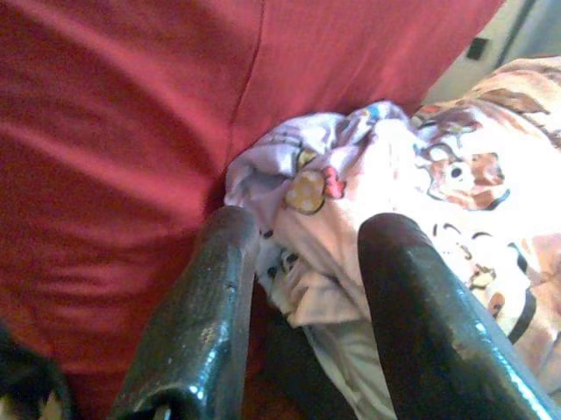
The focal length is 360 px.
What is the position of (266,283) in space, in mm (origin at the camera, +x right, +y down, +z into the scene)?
(-20, 110, 524)

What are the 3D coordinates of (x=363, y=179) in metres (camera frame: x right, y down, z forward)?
(0.106, -0.037, 0.448)

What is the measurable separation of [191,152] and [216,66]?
4.19 inches

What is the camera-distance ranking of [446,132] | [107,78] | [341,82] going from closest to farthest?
[107,78]
[341,82]
[446,132]

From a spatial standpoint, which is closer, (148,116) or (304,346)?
(148,116)

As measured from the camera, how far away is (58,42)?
0.782ft

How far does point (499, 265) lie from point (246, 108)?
35.7cm

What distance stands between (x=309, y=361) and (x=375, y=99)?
504 millimetres

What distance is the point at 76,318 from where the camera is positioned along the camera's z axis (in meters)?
0.45

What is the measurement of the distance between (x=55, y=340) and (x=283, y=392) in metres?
0.47

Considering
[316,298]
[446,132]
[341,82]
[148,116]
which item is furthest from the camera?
[446,132]

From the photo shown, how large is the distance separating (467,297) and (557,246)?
0.45 meters

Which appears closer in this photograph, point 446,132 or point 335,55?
point 335,55

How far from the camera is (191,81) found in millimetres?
336

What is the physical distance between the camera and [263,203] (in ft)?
1.62

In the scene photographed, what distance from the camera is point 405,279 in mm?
71

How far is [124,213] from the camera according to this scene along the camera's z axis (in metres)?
0.39

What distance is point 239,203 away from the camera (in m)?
0.50

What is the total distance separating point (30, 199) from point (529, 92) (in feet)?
3.98

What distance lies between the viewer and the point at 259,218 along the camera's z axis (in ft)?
1.60

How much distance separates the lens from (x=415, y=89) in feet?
2.58

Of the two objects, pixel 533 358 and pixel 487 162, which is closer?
pixel 533 358

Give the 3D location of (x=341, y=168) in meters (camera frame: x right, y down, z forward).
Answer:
(0.082, -0.054, 0.470)
